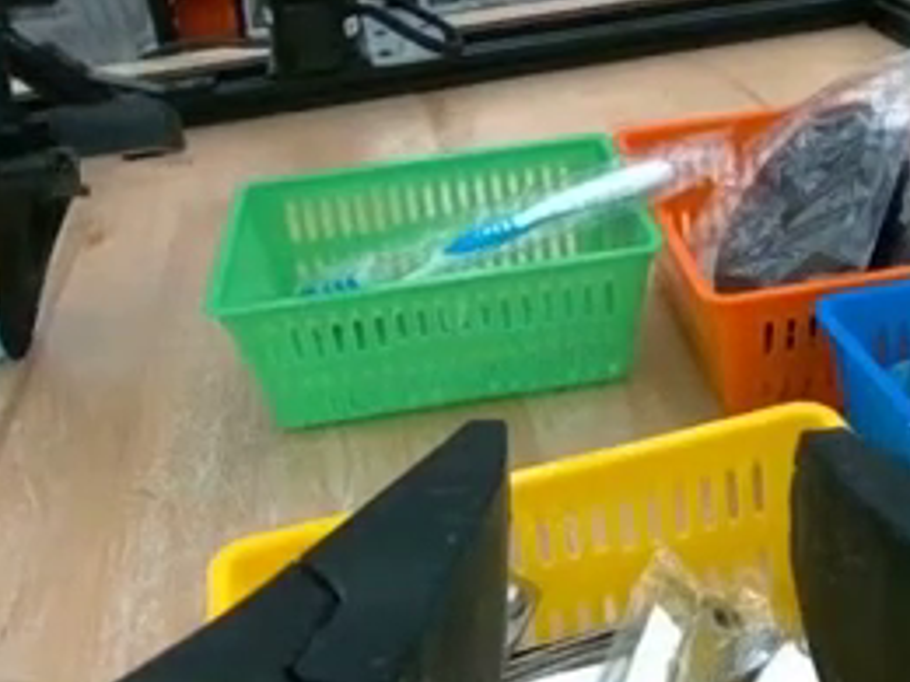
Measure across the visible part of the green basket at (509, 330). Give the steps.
Real size ≈ 14.5 cm
Edges: (216, 314), (656, 248)
Apparent size = √((656 − 216)² + (314 − 248)²) = 445 px
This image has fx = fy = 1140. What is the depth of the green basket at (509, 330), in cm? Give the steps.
Depth = focal length × real size ÷ apparent size = 1140 × 14.5 ÷ 445 = 37.1 cm
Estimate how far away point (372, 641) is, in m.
0.064
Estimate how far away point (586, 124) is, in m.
0.658
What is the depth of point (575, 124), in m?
0.659
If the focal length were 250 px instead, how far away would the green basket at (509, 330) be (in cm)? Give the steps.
Depth = focal length × real size ÷ apparent size = 250 × 14.5 ÷ 445 = 8.1 cm
